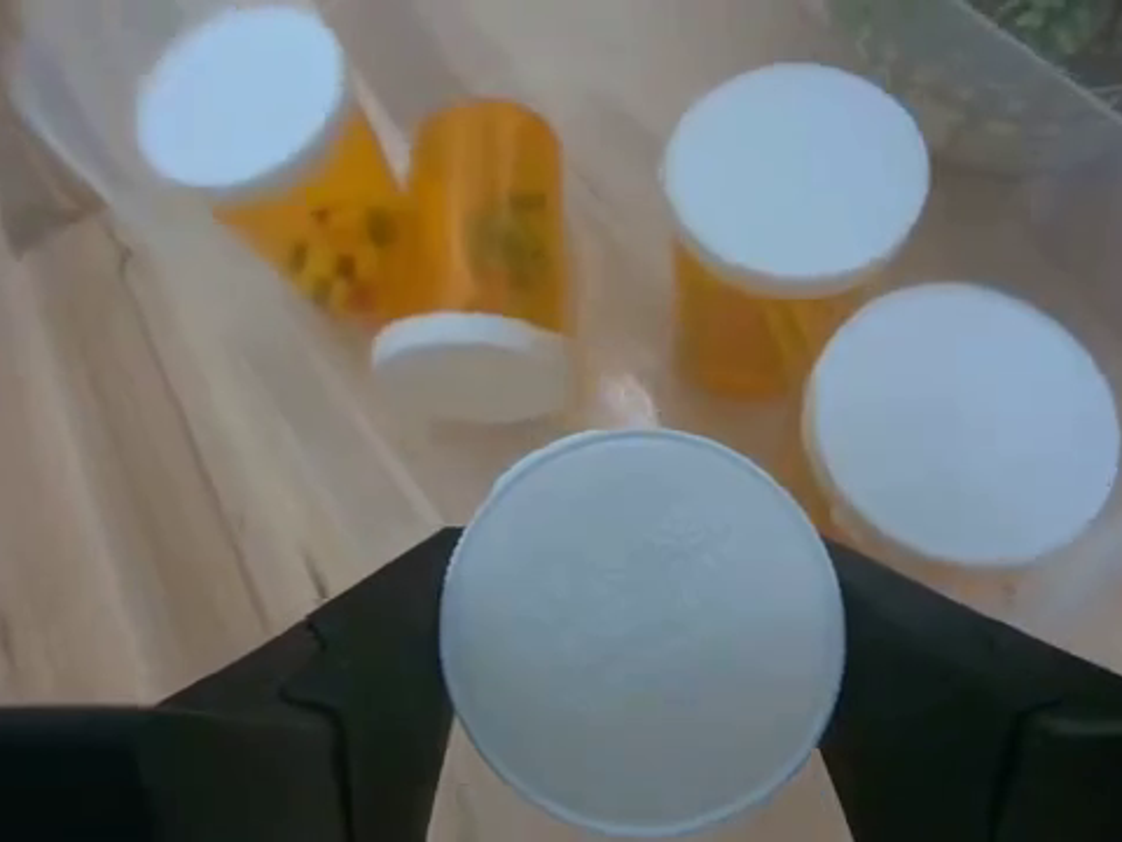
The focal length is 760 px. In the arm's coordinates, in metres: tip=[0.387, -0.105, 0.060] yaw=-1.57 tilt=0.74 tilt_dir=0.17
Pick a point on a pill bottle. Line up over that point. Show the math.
Pill bottle: pixel (255, 132)
Where the gripper would land: (627, 554)
Error right in the picture ≈ -0.074 m
Error up in the picture ≈ 0.089 m
Picture right, in the arm's axes = (cos(yaw), sin(yaw)) = (cos(-1.57), sin(-1.57)) = (0.001, -1.000)
Picture up, in the arm's axes = (-sin(yaw), cos(yaw)) = (1.000, 0.001)
Move = error right × picture right + error up × picture up = -0.074 × (0.001, -1.000) + 0.089 × (1.000, 0.001) = (0.089, 0.074) m
Target = tip + move = (0.387, -0.105) + (0.089, 0.074) = (0.476, -0.031) m
Distance to move = √(0.089² + 0.074²) = 0.116 m
Already lined up (within 0.02 m)? 0.116 ≥ 0.02, so no
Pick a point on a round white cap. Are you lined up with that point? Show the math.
Round white cap: pixel (961, 429)
Where the gripper would land: (627, 554)
Error right in the picture ≈ 0.051 m
Error up in the picture ≈ 0.018 m
Picture right, in the arm's axes = (cos(yaw), sin(yaw)) = (cos(-1.57), sin(-1.57)) = (0.001, -1.000)
Picture up, in the arm's axes = (-sin(yaw), cos(yaw)) = (1.000, 0.001)
Move = error right × picture right + error up × picture up = 0.051 × (0.001, -1.000) + 0.018 × (1.000, 0.001) = (0.018, -0.051) m
Target = tip + move = (0.387, -0.105) + (0.018, -0.051) = (0.405, -0.156) m
Distance to move = √(0.018² + (-0.051)²) = 0.054 m
Lined up (within 0.02 m)? 0.054 ≥ 0.02, so no
